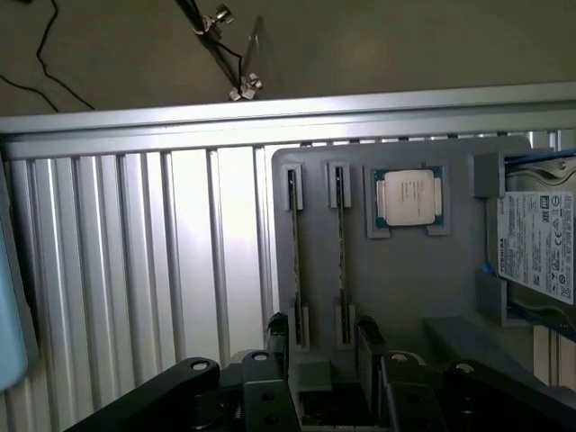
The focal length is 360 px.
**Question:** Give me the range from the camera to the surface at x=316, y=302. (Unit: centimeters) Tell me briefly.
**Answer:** 28.7 centimeters or so.

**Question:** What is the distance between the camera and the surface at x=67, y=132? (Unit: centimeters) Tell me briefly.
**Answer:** About 30.0 centimeters from the camera.

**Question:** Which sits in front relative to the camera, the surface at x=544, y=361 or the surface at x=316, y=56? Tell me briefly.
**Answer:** Pretty sure it's the surface at x=544, y=361.

